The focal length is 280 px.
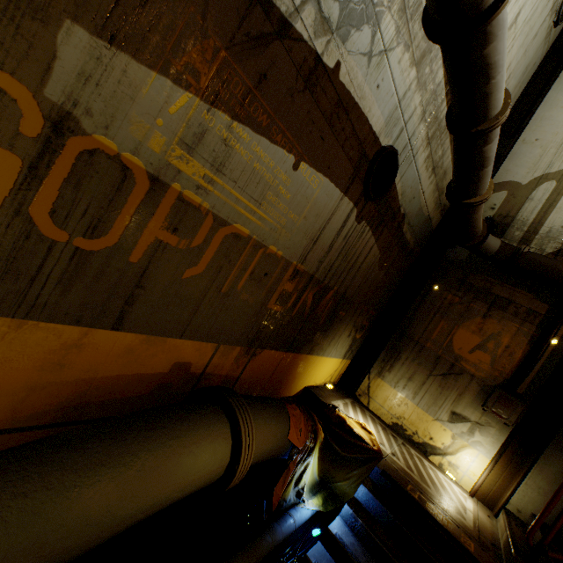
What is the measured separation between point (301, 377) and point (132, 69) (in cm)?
550

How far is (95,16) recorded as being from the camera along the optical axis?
162 cm

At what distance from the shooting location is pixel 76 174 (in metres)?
1.89

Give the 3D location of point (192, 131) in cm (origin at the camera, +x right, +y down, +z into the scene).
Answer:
(-72, -120, 226)

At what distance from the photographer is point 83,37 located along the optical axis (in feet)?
5.33

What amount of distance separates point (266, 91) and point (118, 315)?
7.91ft

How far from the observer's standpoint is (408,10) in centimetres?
326

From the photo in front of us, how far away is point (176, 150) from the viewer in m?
2.24

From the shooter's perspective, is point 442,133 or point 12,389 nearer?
point 12,389

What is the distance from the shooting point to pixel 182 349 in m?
3.26

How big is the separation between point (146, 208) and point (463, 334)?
716 centimetres

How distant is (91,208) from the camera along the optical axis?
6.66ft

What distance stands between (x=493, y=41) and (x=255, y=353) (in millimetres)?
4318

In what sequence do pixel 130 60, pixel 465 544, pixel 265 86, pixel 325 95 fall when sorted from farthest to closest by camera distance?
pixel 465 544, pixel 325 95, pixel 265 86, pixel 130 60

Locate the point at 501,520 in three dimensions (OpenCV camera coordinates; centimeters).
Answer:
(398, 432, 509)

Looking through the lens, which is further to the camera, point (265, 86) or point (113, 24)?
point (265, 86)

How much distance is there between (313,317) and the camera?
200 inches

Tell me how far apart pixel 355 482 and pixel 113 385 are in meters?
4.46

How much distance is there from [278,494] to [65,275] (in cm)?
362

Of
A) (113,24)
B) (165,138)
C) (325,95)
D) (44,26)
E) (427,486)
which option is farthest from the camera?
(427,486)

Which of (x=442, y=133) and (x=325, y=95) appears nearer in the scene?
(x=325, y=95)

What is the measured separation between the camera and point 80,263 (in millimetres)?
2143

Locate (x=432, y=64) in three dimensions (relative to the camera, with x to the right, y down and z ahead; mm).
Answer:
(2165, -3111, 4039)
